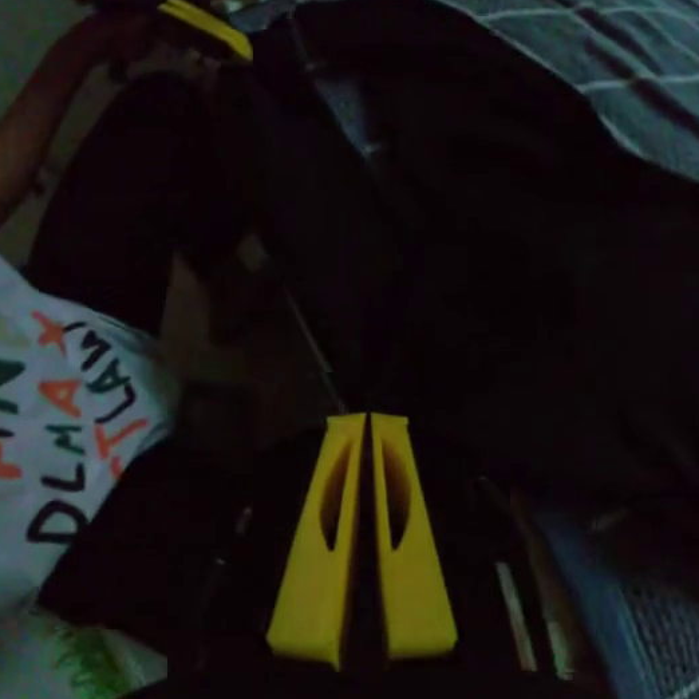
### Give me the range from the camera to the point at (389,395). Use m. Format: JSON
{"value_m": 0.326}

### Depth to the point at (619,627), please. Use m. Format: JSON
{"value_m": 0.207}

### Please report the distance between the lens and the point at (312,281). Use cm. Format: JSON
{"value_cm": 38.2}

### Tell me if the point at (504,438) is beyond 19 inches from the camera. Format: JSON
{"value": false}

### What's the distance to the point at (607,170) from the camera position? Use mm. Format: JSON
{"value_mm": 334}

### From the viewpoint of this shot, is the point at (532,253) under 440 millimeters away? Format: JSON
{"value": true}

